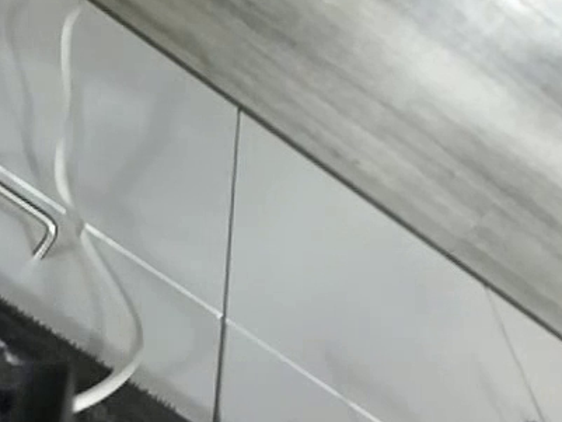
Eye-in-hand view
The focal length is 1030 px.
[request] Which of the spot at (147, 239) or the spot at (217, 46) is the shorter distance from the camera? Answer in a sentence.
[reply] The spot at (147, 239) sits closer.
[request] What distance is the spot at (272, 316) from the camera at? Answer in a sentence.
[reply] I'd estimate 881 mm.
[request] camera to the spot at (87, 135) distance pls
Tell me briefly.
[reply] Around 939 mm.
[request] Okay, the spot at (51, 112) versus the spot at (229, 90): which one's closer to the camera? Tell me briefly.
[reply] The spot at (51, 112), I think.
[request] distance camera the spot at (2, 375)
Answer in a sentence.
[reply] Its depth is about 560 mm.
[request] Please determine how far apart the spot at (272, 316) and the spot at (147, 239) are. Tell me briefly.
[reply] Roughly 131 mm in a straight line.
